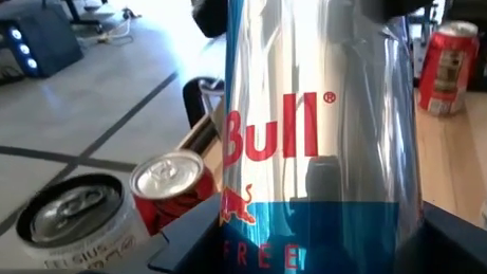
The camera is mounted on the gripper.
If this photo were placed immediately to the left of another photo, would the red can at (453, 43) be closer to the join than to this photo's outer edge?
yes
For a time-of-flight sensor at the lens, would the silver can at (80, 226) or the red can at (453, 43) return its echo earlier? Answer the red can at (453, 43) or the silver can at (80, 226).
the silver can
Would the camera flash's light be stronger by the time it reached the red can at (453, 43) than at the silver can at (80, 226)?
no
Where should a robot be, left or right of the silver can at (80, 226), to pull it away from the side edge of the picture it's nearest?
right
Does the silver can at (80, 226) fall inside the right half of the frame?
no
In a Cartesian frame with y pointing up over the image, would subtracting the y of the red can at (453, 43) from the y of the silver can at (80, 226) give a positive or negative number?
negative
